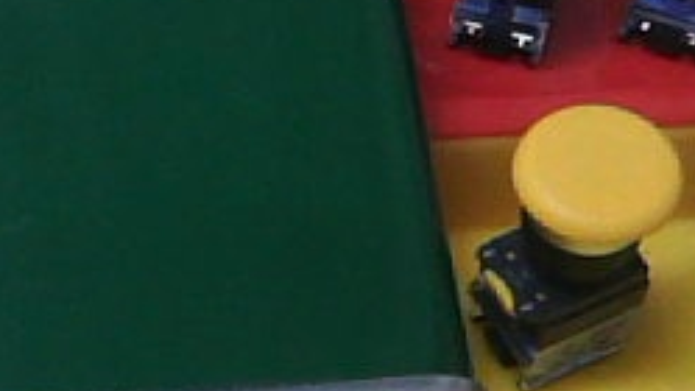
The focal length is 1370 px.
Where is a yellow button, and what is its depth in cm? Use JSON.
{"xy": [598, 177], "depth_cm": 30.9}
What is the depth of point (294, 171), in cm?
32.1
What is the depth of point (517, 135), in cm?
37.7
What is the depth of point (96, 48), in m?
0.341
